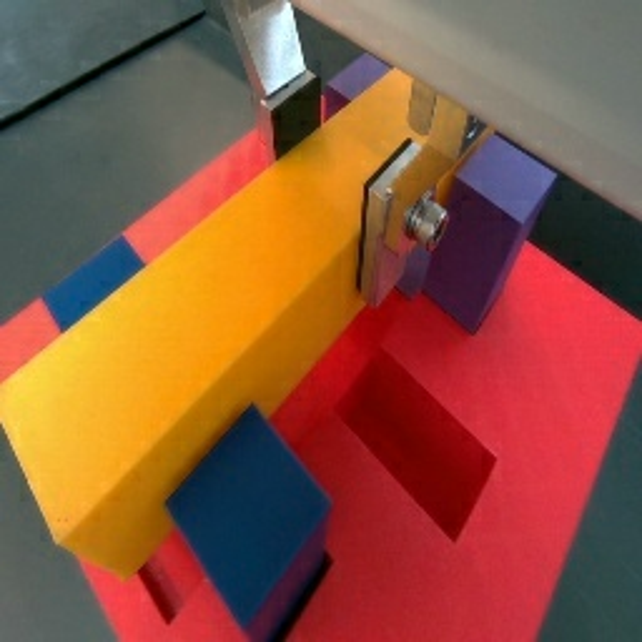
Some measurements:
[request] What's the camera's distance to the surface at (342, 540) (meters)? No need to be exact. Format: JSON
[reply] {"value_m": 0.15}
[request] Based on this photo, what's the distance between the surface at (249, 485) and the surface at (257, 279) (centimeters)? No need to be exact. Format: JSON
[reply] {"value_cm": 4}
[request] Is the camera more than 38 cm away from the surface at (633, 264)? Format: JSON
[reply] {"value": false}
